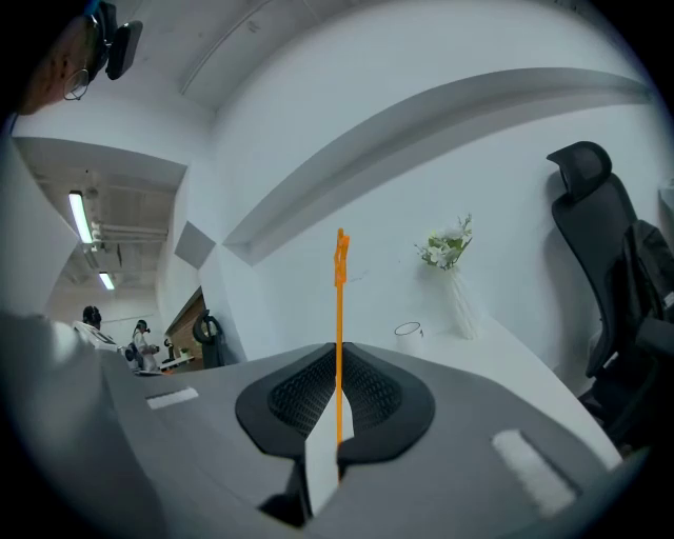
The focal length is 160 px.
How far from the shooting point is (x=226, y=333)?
0.719 meters

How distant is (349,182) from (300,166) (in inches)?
7.86

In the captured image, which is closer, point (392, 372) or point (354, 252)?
point (392, 372)

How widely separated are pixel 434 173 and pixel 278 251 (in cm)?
75.2

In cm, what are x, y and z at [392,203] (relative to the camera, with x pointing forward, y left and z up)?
(52.8, -19.2, 22.5)

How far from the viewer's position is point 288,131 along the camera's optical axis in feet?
1.731

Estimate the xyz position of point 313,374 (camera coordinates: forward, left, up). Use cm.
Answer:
(7.2, 1.3, -5.5)

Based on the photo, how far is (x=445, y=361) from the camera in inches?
12.69

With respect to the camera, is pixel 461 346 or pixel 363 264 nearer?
pixel 461 346

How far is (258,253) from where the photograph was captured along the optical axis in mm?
848

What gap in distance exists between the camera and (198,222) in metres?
0.684

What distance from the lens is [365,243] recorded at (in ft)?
1.893

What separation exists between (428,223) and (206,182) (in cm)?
125.8

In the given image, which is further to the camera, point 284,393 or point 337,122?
point 337,122

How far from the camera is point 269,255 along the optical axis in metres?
0.808

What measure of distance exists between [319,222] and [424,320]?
556 mm

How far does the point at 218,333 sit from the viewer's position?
2.318 feet

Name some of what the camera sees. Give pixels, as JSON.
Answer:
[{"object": "stick", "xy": [339, 317]}]
